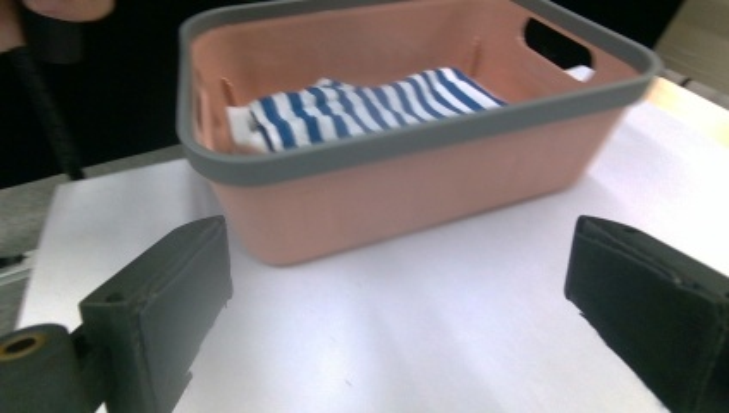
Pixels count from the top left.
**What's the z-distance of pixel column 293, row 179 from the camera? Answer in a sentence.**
Pixel column 293, row 179 lies at roughly 6.4 inches from the camera.

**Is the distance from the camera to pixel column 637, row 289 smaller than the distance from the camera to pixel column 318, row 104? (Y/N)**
Y

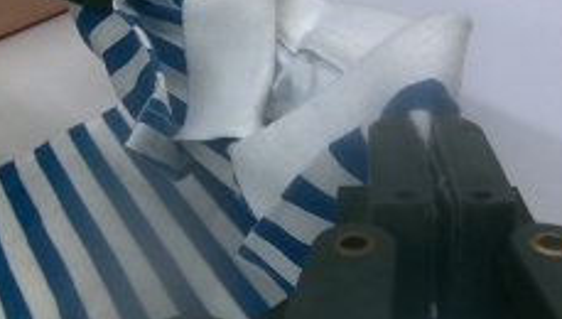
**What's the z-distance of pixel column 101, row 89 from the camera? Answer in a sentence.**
Pixel column 101, row 89 lies at roughly 13.5 inches from the camera.

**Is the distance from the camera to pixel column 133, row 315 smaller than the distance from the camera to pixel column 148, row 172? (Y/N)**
Y

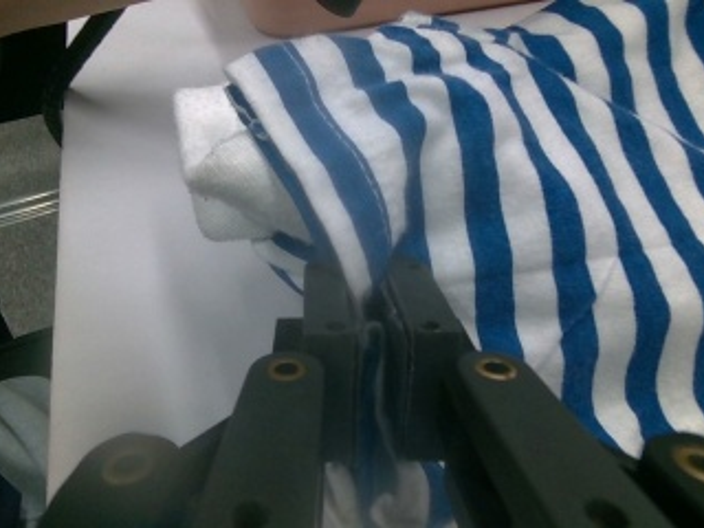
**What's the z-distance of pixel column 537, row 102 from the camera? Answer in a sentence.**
Pixel column 537, row 102 lies at roughly 5.9 inches from the camera.

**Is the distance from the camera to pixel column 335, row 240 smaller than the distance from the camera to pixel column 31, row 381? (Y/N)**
Y

